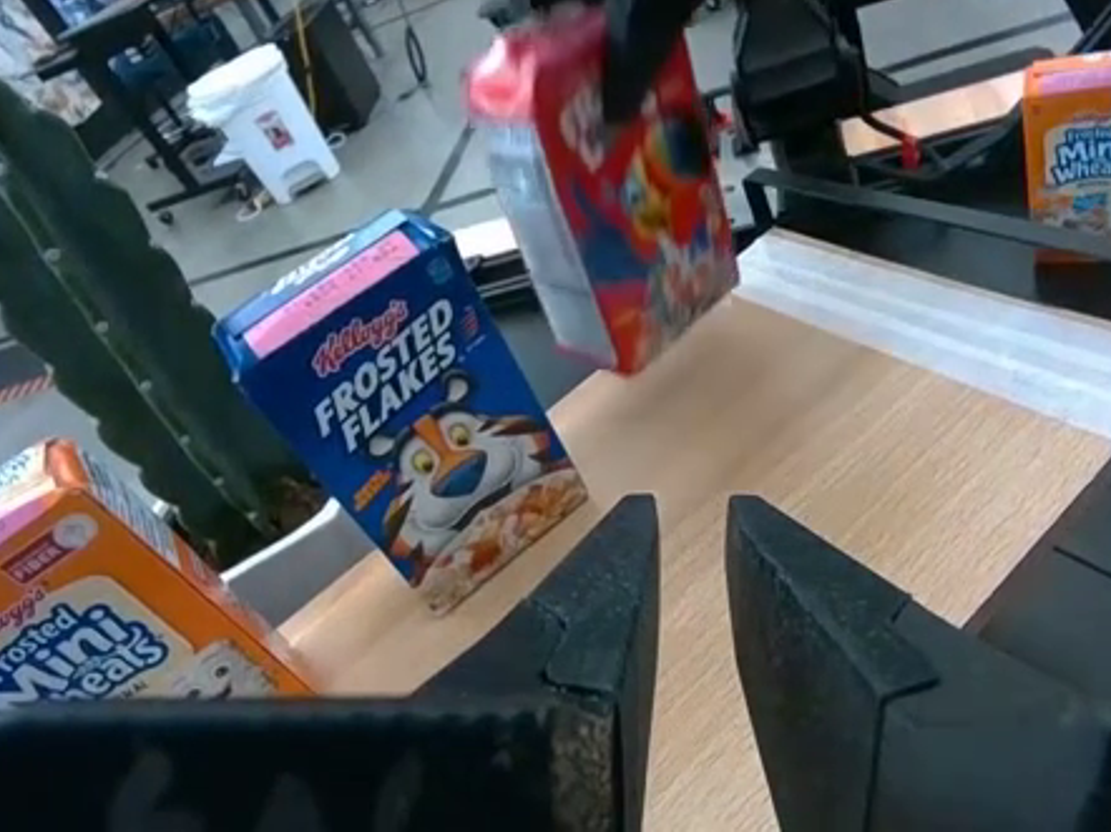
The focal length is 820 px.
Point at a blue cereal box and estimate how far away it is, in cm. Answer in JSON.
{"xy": [373, 365], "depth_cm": 24.2}
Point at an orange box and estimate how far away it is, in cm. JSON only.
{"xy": [1099, 94], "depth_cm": 43.9}
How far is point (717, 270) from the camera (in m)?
0.324
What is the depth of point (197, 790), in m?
0.036
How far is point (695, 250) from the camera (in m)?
0.314
